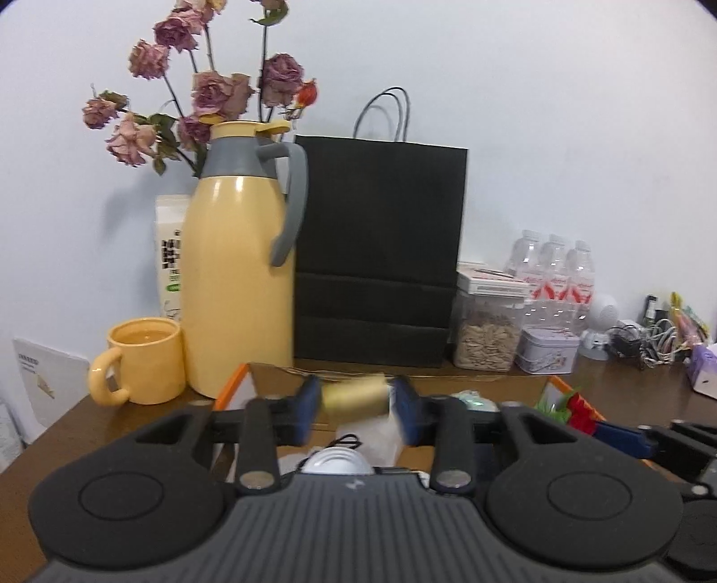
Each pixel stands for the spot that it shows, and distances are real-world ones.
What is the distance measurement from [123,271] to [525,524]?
75.9 centimetres

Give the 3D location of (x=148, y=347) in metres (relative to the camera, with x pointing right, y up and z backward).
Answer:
(-0.222, -0.051, -0.306)

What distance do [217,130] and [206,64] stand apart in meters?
0.345

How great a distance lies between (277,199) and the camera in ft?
1.122

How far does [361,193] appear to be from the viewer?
451 mm

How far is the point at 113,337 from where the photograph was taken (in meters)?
0.318

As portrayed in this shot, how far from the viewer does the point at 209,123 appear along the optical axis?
327 mm

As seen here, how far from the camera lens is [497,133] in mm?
516

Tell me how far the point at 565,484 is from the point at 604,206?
0.721 metres

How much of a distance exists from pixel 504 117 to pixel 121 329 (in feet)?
2.282

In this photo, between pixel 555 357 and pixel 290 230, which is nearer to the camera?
pixel 290 230

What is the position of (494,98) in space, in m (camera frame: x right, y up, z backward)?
(0.254, 0.369, -0.498)

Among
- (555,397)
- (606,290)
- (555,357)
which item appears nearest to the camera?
(555,397)

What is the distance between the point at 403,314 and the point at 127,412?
1.270 feet

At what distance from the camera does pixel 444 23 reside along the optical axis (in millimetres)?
457

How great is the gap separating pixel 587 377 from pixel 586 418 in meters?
0.290

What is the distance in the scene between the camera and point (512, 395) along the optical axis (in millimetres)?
321

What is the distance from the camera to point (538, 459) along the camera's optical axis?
0.198 feet

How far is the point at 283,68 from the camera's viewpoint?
13.25 inches

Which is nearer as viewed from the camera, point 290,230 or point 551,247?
point 290,230

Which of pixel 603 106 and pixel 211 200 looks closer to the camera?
pixel 211 200

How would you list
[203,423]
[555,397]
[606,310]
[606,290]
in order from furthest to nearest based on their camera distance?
[606,290] → [606,310] → [555,397] → [203,423]

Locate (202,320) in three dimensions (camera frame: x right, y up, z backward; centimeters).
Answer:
(-16.5, -2.2, -33.4)
